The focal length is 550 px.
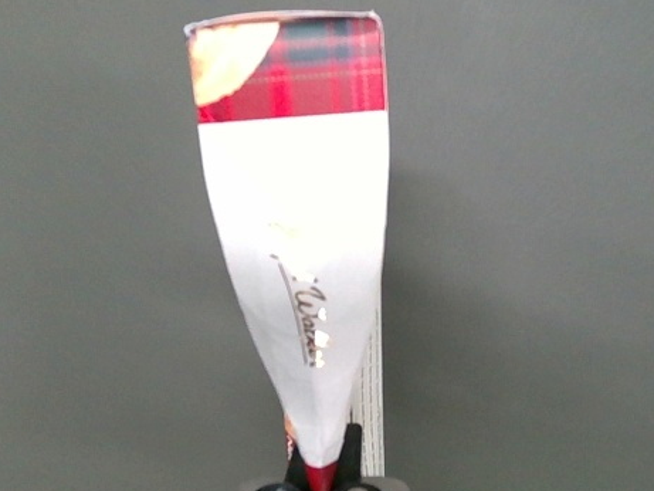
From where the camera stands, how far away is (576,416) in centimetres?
32.3

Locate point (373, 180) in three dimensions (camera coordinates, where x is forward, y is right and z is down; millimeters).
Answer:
(123, 11, -14)

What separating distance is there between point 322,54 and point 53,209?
29.3cm

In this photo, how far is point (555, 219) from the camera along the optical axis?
11.82 inches

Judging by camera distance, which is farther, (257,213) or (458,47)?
(458,47)

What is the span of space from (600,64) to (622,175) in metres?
0.059

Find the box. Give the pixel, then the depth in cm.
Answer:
[302, 240], 12.0 cm

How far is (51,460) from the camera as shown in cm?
40.2

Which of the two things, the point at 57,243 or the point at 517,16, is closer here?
the point at 517,16

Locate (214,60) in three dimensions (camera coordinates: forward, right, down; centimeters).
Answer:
(12.0, -2.3, -3.9)

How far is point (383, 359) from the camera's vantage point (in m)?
0.338

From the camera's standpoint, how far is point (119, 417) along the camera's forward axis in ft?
1.256

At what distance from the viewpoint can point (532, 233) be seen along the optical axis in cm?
30.4

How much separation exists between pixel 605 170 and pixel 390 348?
0.159 metres

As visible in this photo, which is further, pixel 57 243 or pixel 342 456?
pixel 57 243

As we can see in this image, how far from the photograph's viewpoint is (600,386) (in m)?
0.316

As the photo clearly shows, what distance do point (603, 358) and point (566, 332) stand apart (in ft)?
0.090

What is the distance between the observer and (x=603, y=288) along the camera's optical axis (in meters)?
0.304
